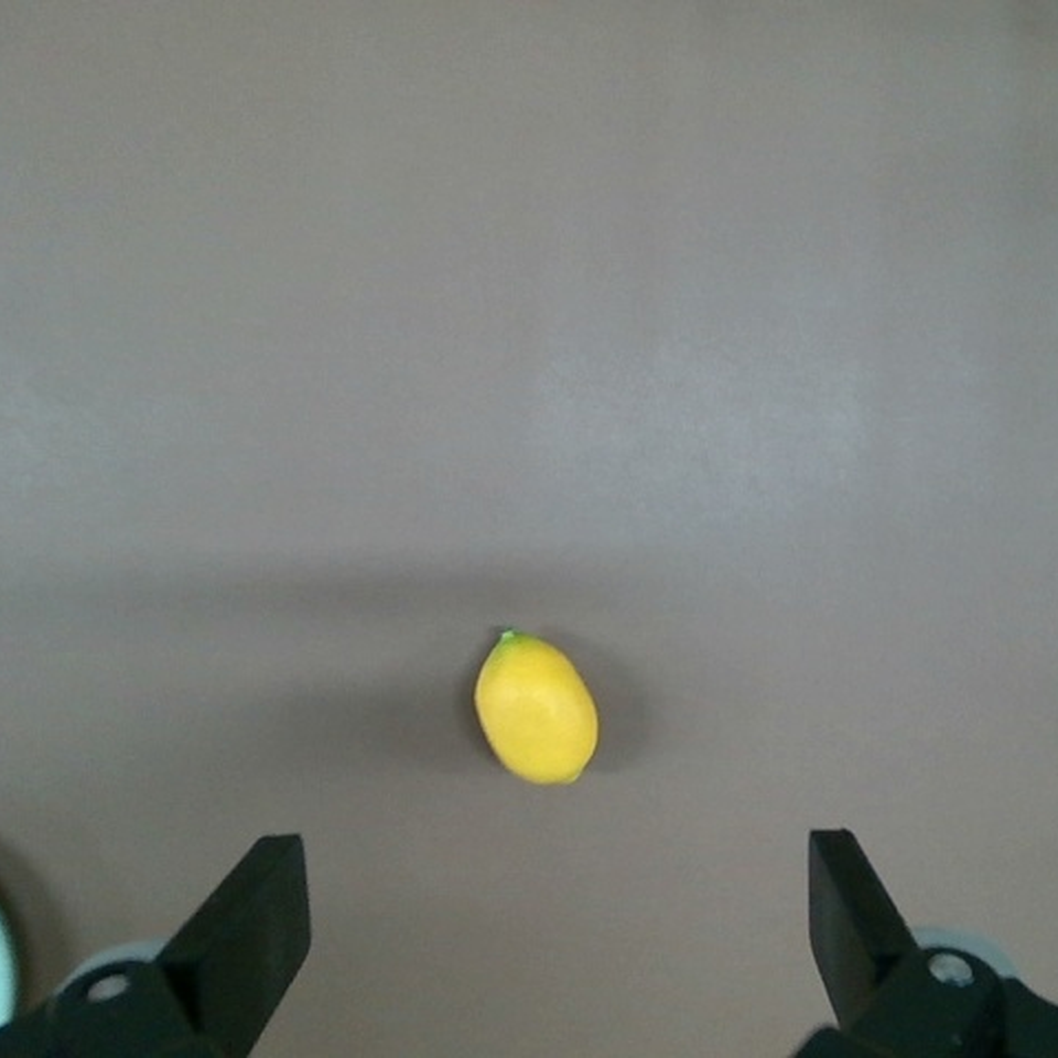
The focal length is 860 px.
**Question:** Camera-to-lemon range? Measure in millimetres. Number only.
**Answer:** 468

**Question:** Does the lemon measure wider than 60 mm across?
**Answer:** Yes.

